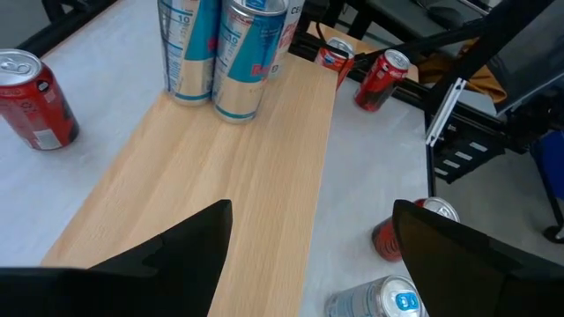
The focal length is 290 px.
Input: If the blue-and-silver can at x=249, y=25 drifted to the left in the image and the silver can at x=386, y=298 didn't move, would the two get closer horizontally?
Output: no
Input: If the blue-and-silver can at x=249, y=25 is handed over to where the silver can at x=386, y=298 sits, which way does it travel in the image, right or left?
Output: right
